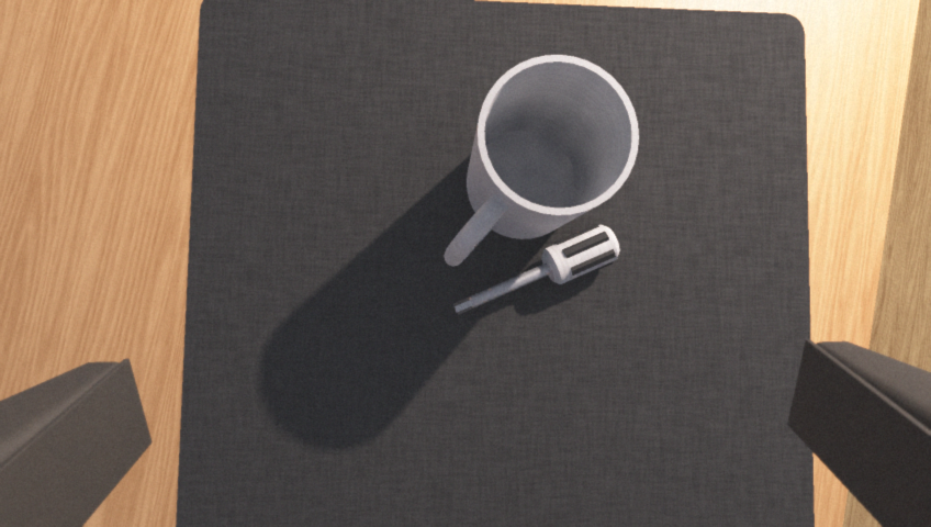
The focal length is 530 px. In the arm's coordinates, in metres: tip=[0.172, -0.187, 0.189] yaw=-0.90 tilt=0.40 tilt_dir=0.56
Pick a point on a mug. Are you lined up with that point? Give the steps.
Mug: at (546, 149)
Spot straight below the gripper: (448, 318)
Error right in the image: about 0.064 m
Error up in the image: about 0.103 m
Image right, in the arm's axes = (cos(yaw), sin(yaw)) = (cos(-0.90), sin(-0.90)) = (0.622, -0.783)
Image up, in the arm's axes = (-sin(yaw), cos(yaw)) = (0.783, 0.622)
Move = error right * image right + error up * image up = 0.064 * (0.622, -0.783) + 0.103 * (0.783, 0.622) = (0.120, 0.014) m
New position = tip + move = (0.172, -0.187) + (0.120, 0.014) = (0.292, -0.173) m
Length of the move = sqrt(0.120^2 + 0.014^2) = 0.121 m
Lined up (within 0.02 m)? 0.121 >= 0.02, so no
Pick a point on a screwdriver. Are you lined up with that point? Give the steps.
Screwdriver: at (558, 264)
Spot straight below the gripper: (448, 318)
Error right in the image: about 0.065 m
Error up in the image: about 0.030 m
Image right, in the arm's axes = (cos(yaw), sin(yaw)) = (cos(-0.90), sin(-0.90)) = (0.622, -0.783)
Image up, in the arm's axes = (-sin(yaw), cos(yaw)) = (0.783, 0.622)
Move = error right * image right + error up * image up = 0.065 * (0.622, -0.783) + 0.030 * (0.783, 0.622) = (0.064, -0.032) m
New position = tip + move = (0.172, -0.187) + (0.064, -0.032) = (0.236, -0.219) m
Length of the move = sqrt(0.064^2 + (-0.032)^2) = 0.072 m
Lined up (within 0.02 m)? 0.072 >= 0.02, so no
